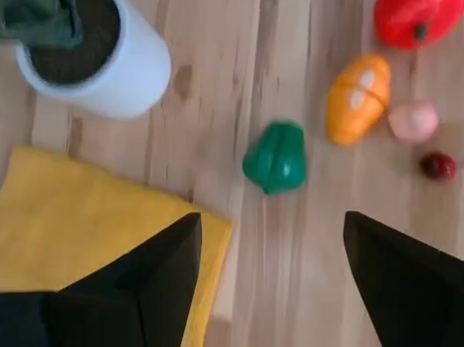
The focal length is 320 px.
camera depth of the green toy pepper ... 0.23 meters
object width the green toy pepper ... 0.05 meters
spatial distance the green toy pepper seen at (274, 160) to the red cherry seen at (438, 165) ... 0.12 meters
